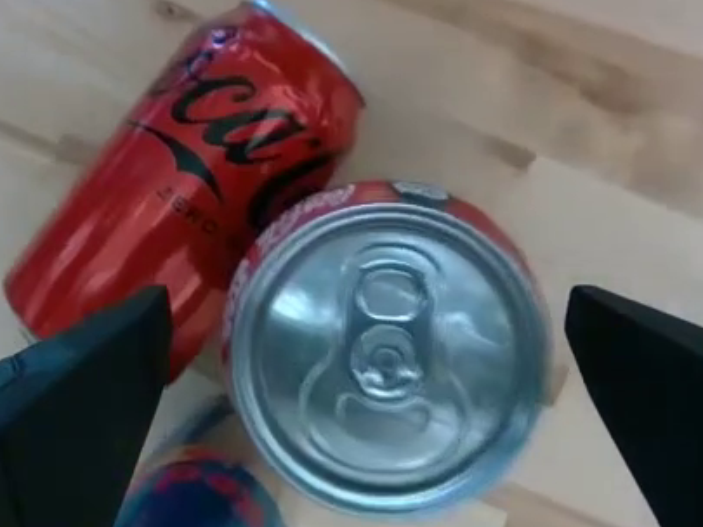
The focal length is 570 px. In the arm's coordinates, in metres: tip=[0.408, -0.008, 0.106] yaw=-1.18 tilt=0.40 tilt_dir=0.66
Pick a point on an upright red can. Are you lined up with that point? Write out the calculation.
Upright red can: at (386, 344)
Spot straight below the gripper: (386, 317)
Gap right in the picture ≈ 0.001 m
Gap up in the picture ≈ -0.003 m
Picture right, in the arm's axes = (cos(yaw), sin(yaw)) = (cos(-1.18), sin(-1.18)) = (0.381, -0.925)
Picture up, in the arm's axes = (-sin(yaw), cos(yaw)) = (0.925, 0.381)
Move = gap right × picture right + gap up × picture up = 0.001 × (0.381, -0.925) + (-0.003) × (0.925, 0.381) = (-0.002, -0.002) m
Goal = tip + move = (0.408, -0.008) + (-0.002, -0.002) = (0.406, -0.010) m
Distance to move = √((-0.002)² + (-0.002)²) = 0.003 m
Lined up (within 0.02 m)? 0.003 < 0.02, so yes
